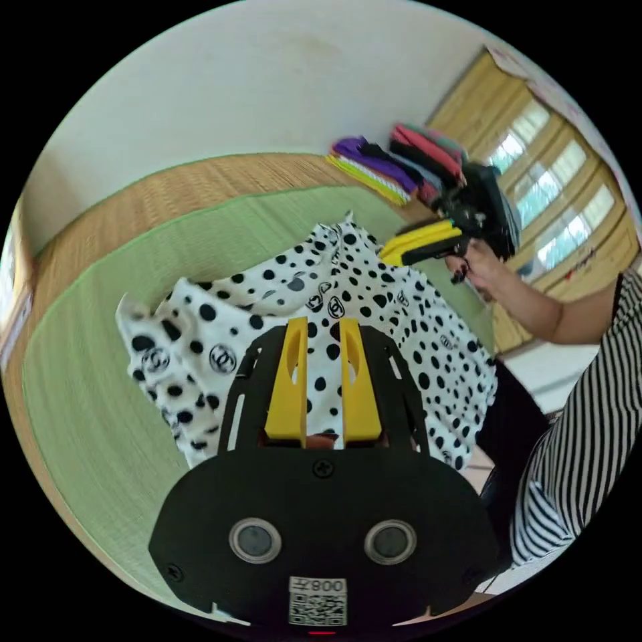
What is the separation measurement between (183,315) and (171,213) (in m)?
0.246

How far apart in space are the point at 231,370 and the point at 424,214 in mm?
915

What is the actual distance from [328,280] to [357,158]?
608 mm

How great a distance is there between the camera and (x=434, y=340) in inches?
13.53

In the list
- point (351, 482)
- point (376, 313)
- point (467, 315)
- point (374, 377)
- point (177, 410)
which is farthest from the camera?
point (467, 315)

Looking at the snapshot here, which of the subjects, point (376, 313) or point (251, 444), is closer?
point (251, 444)

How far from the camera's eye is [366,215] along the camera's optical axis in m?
0.462

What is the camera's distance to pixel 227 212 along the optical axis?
294 mm

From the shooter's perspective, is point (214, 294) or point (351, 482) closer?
point (351, 482)

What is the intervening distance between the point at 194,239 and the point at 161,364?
208mm

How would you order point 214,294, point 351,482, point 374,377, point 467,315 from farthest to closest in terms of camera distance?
1. point 467,315
2. point 214,294
3. point 374,377
4. point 351,482

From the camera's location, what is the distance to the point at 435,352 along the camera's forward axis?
13.05 inches

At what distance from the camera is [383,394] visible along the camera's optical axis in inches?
2.95

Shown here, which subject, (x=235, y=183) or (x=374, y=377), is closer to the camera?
(x=374, y=377)

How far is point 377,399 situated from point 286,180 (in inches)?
21.73

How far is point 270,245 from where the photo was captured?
0.974 ft

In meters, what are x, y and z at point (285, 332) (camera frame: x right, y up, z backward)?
(-0.022, -0.003, -0.106)

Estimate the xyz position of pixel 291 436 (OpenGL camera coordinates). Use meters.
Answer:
(-0.012, -0.040, -0.061)

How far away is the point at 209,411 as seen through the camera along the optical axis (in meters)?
0.172

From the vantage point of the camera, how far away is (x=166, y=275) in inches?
8.30

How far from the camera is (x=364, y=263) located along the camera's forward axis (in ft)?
1.180

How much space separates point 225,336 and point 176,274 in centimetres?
12.7

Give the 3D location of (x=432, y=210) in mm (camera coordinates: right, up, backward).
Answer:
(547, 585, -754)
